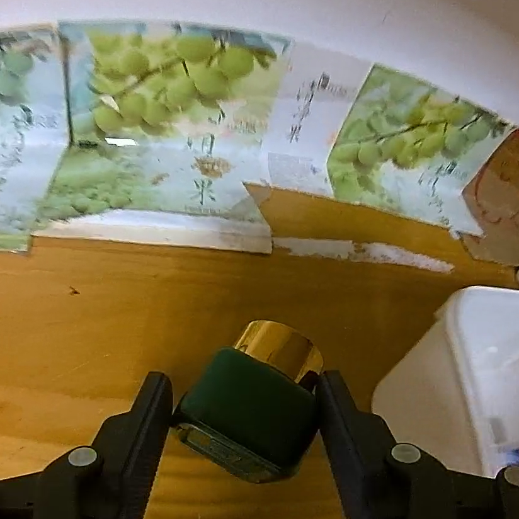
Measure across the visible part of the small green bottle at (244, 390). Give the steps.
True size ≈ 3.5 cm
Edge pixels: (206, 366), (314, 434)
Apparent size = √((314 − 206)² + (434 − 366)²) = 128 px
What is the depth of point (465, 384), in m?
0.119
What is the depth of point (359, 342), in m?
0.222
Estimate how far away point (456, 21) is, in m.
0.197
